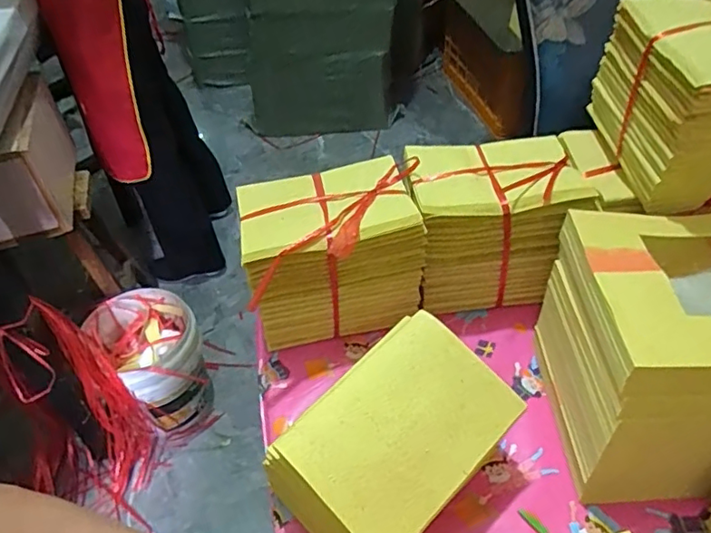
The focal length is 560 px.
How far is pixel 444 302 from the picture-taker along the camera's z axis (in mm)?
586

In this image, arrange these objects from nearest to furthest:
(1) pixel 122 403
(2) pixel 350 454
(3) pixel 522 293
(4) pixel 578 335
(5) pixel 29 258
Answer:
(2) pixel 350 454, (4) pixel 578 335, (3) pixel 522 293, (1) pixel 122 403, (5) pixel 29 258

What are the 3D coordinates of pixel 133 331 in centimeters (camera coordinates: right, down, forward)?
(-51.8, 15.1, 131.4)

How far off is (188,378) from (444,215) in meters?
0.861

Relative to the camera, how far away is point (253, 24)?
6.160 feet

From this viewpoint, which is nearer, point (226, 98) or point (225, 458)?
point (225, 458)

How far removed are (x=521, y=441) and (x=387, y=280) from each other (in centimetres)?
18.6

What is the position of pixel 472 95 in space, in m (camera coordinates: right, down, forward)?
(0.452, -0.658, 2.167)

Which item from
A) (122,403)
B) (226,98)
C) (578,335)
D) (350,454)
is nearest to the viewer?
(350,454)

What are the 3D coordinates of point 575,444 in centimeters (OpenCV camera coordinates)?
(17.9, 14.5, 45.7)

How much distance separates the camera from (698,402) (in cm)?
38.4

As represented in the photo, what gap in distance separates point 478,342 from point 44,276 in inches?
55.53

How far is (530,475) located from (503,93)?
1864 mm

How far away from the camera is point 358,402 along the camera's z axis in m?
0.413

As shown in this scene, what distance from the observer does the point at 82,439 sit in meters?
1.232

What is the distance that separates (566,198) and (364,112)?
157.2cm

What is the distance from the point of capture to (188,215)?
1.731 meters

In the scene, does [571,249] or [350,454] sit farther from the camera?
[571,249]

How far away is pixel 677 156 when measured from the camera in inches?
17.74

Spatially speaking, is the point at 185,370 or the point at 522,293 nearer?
the point at 522,293

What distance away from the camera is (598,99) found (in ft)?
1.878

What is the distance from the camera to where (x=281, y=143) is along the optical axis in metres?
2.130

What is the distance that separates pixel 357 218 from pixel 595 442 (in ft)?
0.858
